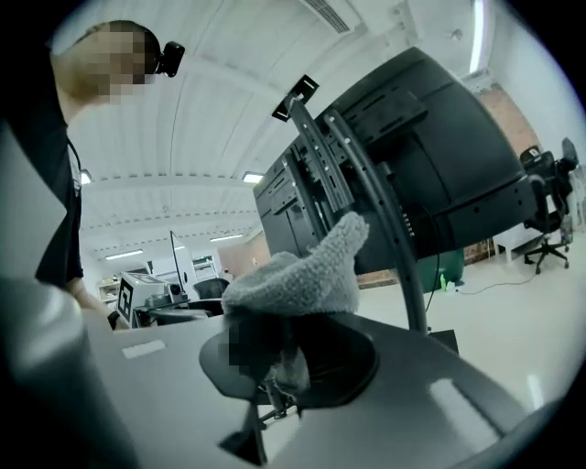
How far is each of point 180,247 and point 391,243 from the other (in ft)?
6.113

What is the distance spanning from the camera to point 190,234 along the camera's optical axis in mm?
4015

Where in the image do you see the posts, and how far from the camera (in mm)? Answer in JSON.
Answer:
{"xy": [371, 197], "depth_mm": 298}

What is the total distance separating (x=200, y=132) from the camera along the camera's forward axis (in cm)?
132.2

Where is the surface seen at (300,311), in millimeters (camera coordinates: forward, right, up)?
(77, 4, -47)

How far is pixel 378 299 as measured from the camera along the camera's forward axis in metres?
2.050

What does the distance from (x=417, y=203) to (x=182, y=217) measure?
410.6 centimetres

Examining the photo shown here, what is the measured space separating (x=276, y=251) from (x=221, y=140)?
6.047ft

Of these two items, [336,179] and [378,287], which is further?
[378,287]

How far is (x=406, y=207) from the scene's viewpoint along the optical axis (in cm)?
32.9

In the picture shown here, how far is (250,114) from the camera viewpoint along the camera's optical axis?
1.368m

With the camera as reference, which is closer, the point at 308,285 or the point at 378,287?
the point at 308,285

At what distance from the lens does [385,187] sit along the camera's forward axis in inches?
11.00

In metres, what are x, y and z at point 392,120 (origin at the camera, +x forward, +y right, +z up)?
(0.252, 0.256, 0.296)

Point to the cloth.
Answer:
[298,275]

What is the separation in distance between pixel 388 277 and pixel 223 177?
3.703m

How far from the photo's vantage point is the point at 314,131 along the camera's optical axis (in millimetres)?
420

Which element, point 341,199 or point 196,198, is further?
point 196,198

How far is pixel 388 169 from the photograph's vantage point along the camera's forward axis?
13.37 inches
